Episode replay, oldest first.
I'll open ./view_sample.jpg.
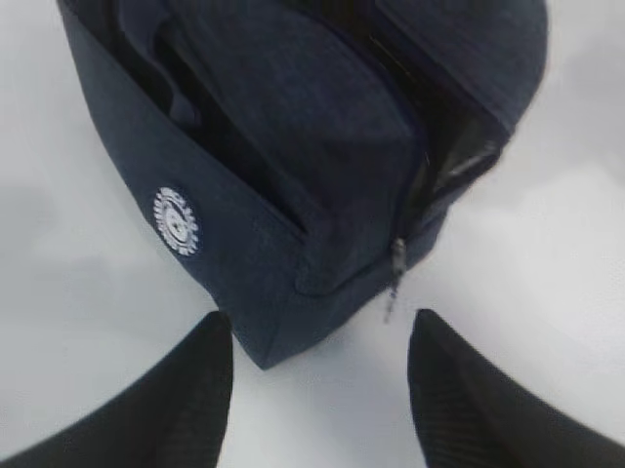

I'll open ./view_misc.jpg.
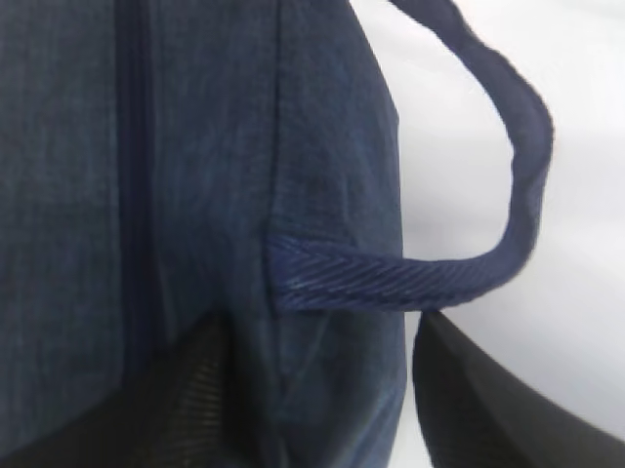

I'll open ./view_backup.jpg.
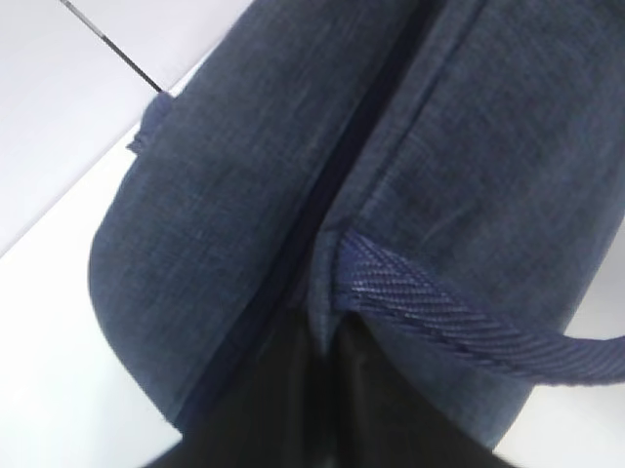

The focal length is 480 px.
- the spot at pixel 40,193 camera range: 41 cm
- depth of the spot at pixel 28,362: 36 cm
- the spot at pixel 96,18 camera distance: 35 cm
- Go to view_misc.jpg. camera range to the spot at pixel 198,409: 9 cm
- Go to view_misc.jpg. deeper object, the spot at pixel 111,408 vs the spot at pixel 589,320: the spot at pixel 589,320
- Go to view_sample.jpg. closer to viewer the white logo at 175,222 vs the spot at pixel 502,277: the white logo at 175,222
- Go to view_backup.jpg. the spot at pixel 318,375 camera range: 10 cm
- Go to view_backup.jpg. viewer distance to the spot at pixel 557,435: 23 cm
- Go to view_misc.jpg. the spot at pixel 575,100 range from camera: 30 cm
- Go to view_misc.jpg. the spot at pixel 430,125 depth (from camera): 30 cm
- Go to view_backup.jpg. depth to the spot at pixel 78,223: 40 cm
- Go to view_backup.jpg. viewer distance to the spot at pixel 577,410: 23 cm
